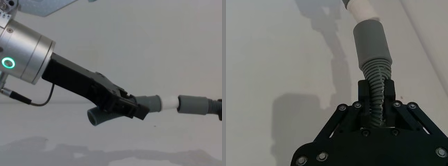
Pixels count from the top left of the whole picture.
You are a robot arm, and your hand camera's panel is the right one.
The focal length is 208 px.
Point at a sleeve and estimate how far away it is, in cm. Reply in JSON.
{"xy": [360, 6], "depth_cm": 18.9}
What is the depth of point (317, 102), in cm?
26.9
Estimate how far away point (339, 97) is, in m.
0.289
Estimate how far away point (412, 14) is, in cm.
62.5
